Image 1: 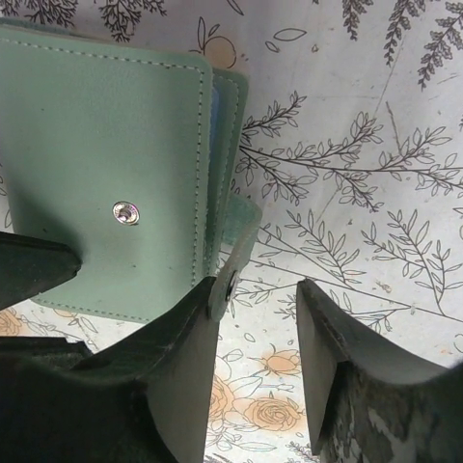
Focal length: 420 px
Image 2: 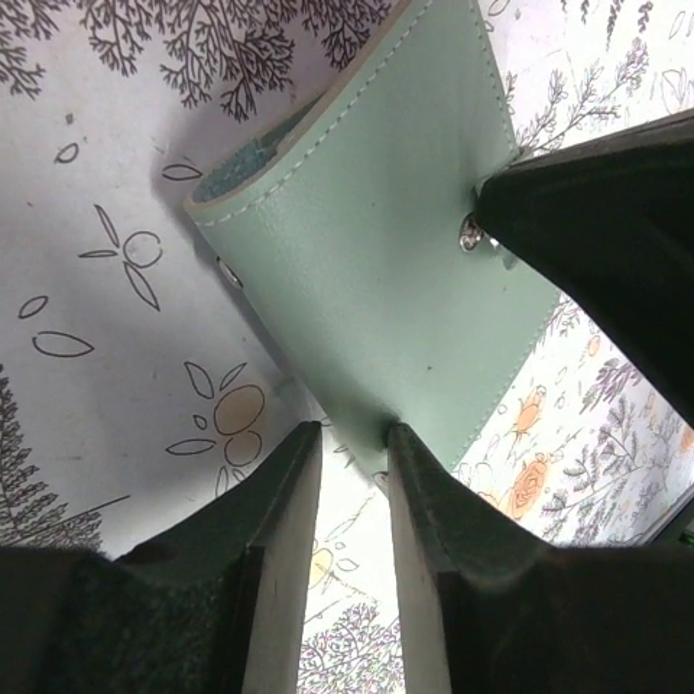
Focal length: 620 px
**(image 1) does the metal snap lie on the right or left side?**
Left

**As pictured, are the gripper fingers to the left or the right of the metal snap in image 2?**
Left

